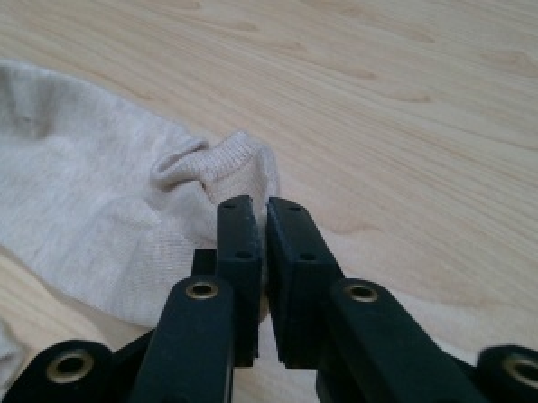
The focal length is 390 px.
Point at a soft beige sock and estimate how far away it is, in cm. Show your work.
Pixel: (80, 176)
Edge pixels: (52, 285), (113, 96)
Apparent size = sqrt((113 - 52)^2 + (285 - 96)^2) = 199 px
Real size ≈ 8.3 cm
Distance from the camera = focal length * real size / apparent size = 390 * 8.3 / 199 = 16.3 cm
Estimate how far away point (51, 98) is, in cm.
16.7
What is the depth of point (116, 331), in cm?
12.8
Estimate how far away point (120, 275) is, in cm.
13.1
